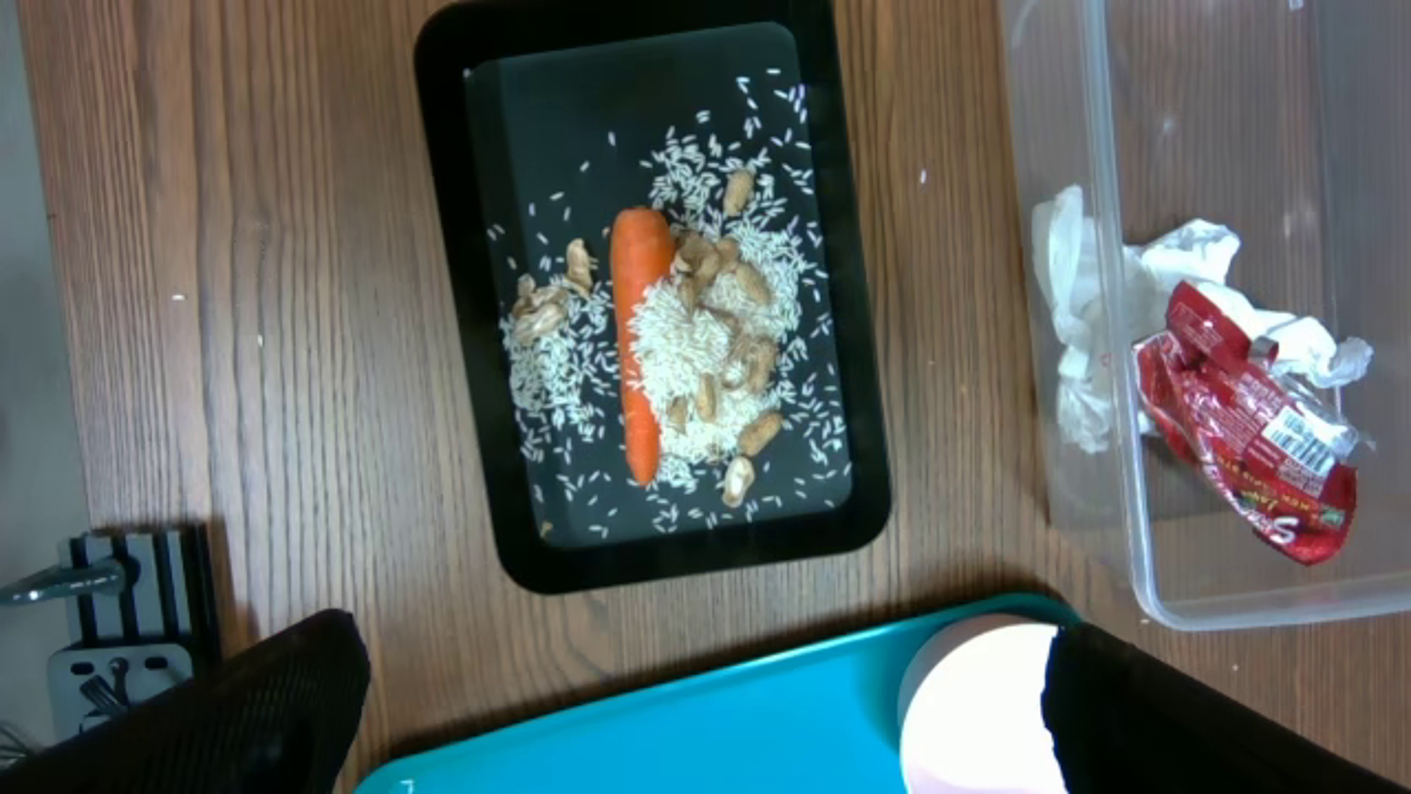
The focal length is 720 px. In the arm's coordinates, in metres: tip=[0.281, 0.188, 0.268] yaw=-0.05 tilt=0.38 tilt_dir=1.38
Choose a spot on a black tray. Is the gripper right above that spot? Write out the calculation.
Black tray: pixel (508, 155)
Going straight down, the gripper lands at: (676, 426)
Error right in the picture ≈ -0.084 m
Error up in the picture ≈ 0.132 m
Picture right, in the arm's axes = (cos(yaw), sin(yaw)) = (cos(-0.05), sin(-0.05)) = (0.999, -0.050)
Picture up, in the arm's axes = (-sin(yaw), cos(yaw)) = (0.050, 0.999)
Move = error right * picture right + error up * picture up = -0.084 * (0.999, -0.050) + 0.132 * (0.050, 0.999) = (-0.077, 0.136) m
Goal = tip + move = (0.281, 0.188) + (-0.077, 0.136) = (0.204, 0.324) m
Distance to move = sqrt((-0.077)^2 + 0.136^2) = 0.156 m
Lined up (within 0.02 m)? 0.156 >= 0.02, so no
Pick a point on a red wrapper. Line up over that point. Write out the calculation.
Red wrapper: pixel (1242, 422)
Going straight down, the gripper lands at: (676, 426)
Error right in the picture ≈ 0.240 m
Error up in the picture ≈ 0.010 m
Picture right, in the arm's axes = (cos(yaw), sin(yaw)) = (cos(-0.05), sin(-0.05)) = (0.999, -0.050)
Picture up, in the arm's axes = (-sin(yaw), cos(yaw)) = (0.050, 0.999)
Move = error right * picture right + error up * picture up = 0.240 * (0.999, -0.050) + 0.010 * (0.050, 0.999) = (0.240, -0.002) m
Goal = tip + move = (0.281, 0.188) + (0.240, -0.002) = (0.521, 0.186) m
Distance to move = sqrt(0.240^2 + (-0.002)^2) = 0.240 m
Lined up before the move (within 0.02 m)? 0.240 >= 0.02, so no
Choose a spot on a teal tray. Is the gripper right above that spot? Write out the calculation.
Teal tray: pixel (777, 724)
Going straight down, the gripper lands at: (676, 426)
Error right in the picture ≈ 0.055 m
Error up in the picture ≈ -0.161 m
Picture right, in the arm's axes = (cos(yaw), sin(yaw)) = (cos(-0.05), sin(-0.05)) = (0.999, -0.050)
Picture up, in the arm's axes = (-sin(yaw), cos(yaw)) = (0.050, 0.999)
Move = error right * picture right + error up * picture up = 0.055 * (0.999, -0.050) + (-0.161) * (0.050, 0.999) = (0.047, -0.164) m
Goal = tip + move = (0.281, 0.188) + (0.047, -0.164) = (0.328, 0.024) m
Distance to move = sqrt(0.047^2 + (-0.164)^2) = 0.171 m
Lined up (within 0.02 m)? 0.171 >= 0.02, so no
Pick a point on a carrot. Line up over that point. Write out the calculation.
Carrot: pixel (644, 250)
Going straight down, the gripper lands at: (676, 426)
Error right in the picture ≈ -0.015 m
Error up in the picture ≈ 0.083 m
Picture right, in the arm's axes = (cos(yaw), sin(yaw)) = (cos(-0.05), sin(-0.05)) = (0.999, -0.050)
Picture up, in the arm's axes = (-sin(yaw), cos(yaw)) = (0.050, 0.999)
Move = error right * picture right + error up * picture up = -0.015 * (0.999, -0.050) + 0.083 * (0.050, 0.999) = (-0.011, 0.084) m
Goal = tip + move = (0.281, 0.188) + (-0.011, 0.084) = (0.270, 0.272) m
Distance to move = sqrt((-0.011)^2 + 0.084^2) = 0.085 m
Lined up before the move (within 0.02 m)? 0.085 >= 0.02, so no
